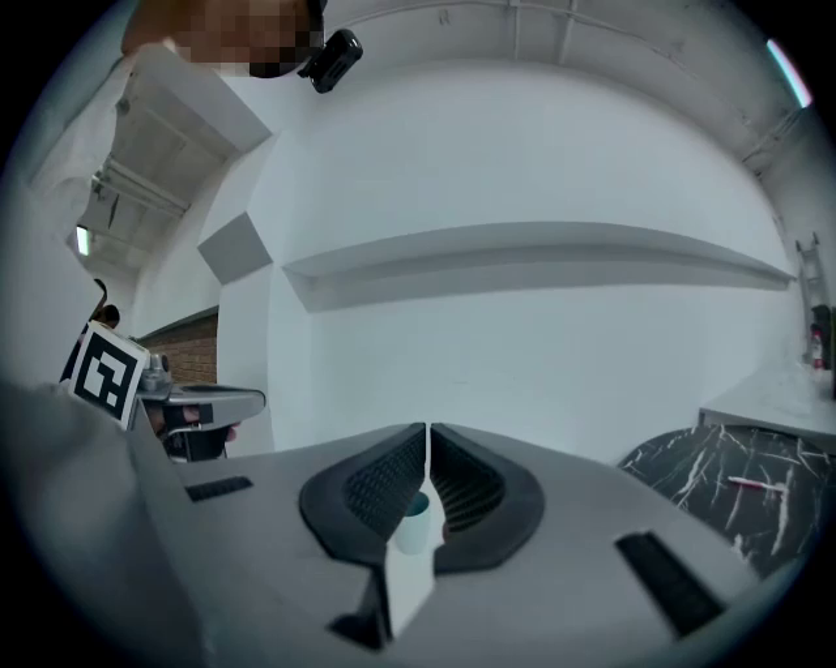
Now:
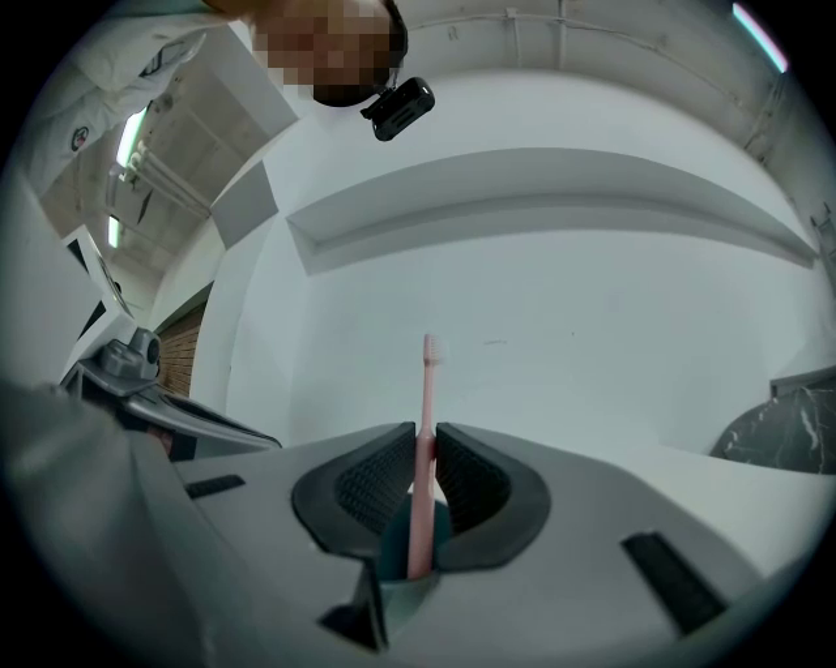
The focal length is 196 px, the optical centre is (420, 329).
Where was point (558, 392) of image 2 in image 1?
[497, 413]
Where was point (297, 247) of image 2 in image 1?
[295, 289]
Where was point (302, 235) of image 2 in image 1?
[297, 276]
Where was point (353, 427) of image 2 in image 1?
[364, 432]
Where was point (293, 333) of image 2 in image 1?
[305, 364]
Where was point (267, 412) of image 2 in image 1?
[299, 429]
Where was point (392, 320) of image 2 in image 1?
[385, 360]
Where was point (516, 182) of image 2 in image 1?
[487, 242]
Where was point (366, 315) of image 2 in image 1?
[365, 354]
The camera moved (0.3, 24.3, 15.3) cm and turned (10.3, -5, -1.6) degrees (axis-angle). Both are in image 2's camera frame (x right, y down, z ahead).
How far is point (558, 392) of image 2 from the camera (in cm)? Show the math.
Match in image 1: (497, 413)
Lens distortion: too large to triangulate
Estimated depth: about 33.9 cm
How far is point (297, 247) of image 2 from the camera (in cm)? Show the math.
Match in image 1: (295, 289)
Lens distortion: too large to triangulate
Estimated depth: about 58.1 cm
